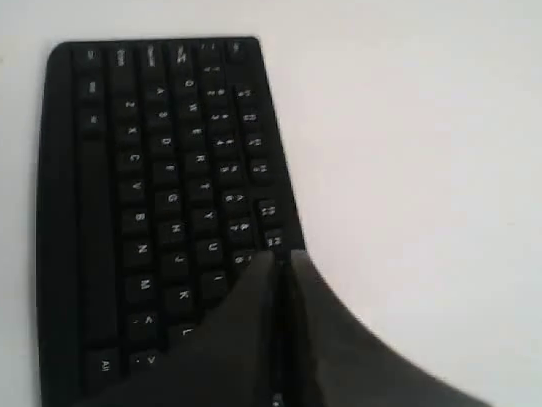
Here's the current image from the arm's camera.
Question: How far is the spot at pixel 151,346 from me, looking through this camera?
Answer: 25.5 cm

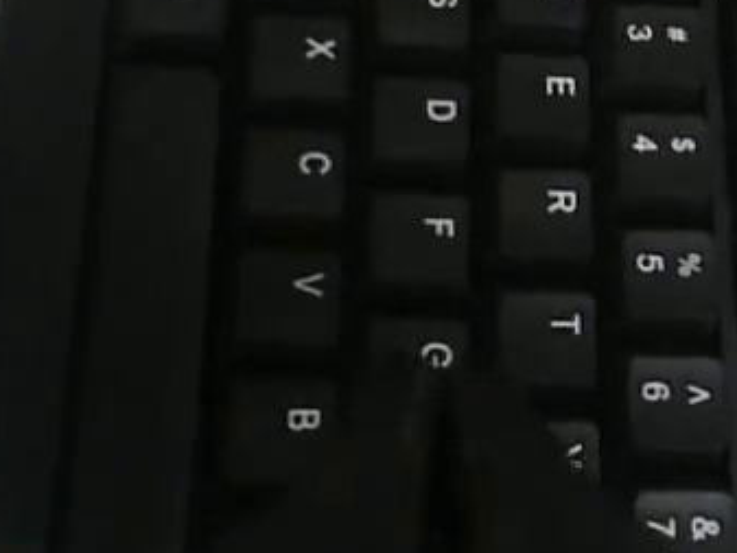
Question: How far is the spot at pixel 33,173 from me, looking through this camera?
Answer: 16.5 cm

